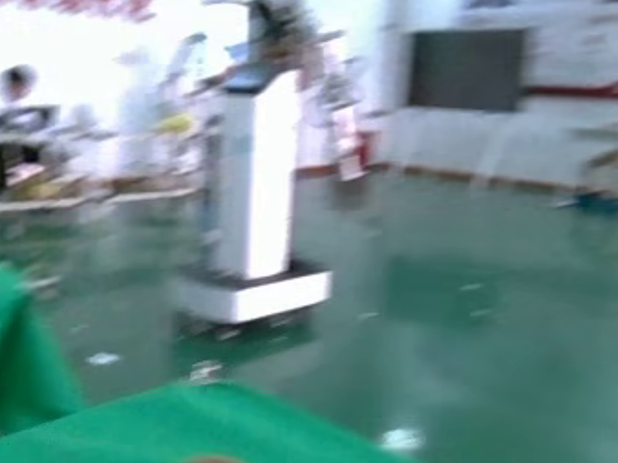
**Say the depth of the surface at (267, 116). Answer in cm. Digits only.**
267.5

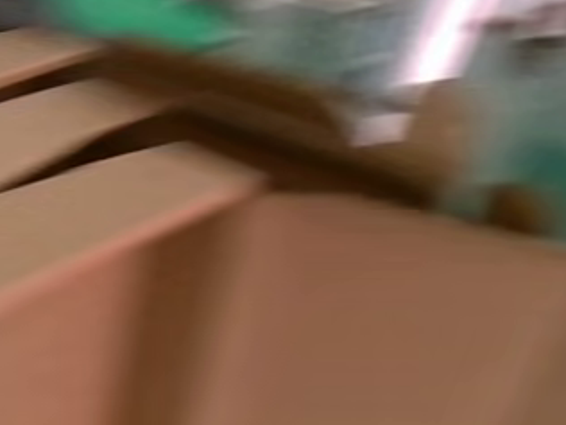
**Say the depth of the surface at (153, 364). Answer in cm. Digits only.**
38.6

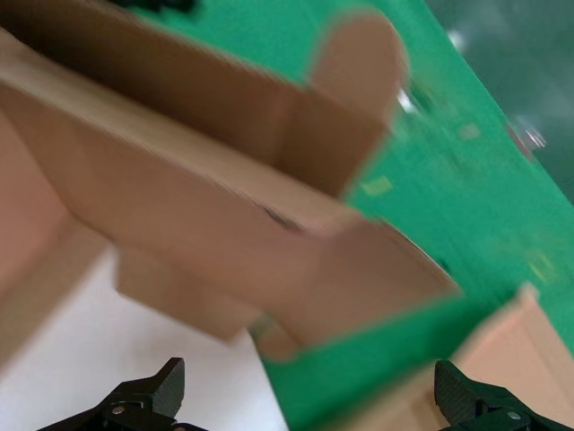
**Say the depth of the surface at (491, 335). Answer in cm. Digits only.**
41.4

